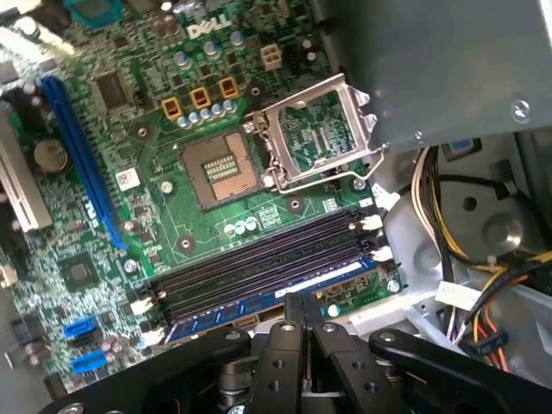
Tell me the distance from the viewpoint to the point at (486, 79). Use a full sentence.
The distance between the camera and the point at (486, 79) comes out to 9.9 centimeters.

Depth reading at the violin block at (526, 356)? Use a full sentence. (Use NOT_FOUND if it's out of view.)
NOT_FOUND

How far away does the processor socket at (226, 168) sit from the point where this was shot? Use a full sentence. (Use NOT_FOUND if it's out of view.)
Relative to the camera, the processor socket at (226, 168) sits at a depth of 21.5 centimeters.

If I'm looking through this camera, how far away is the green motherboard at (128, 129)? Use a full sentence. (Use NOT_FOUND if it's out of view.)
The camera is separated from the green motherboard at (128, 129) by 21.1 centimeters.

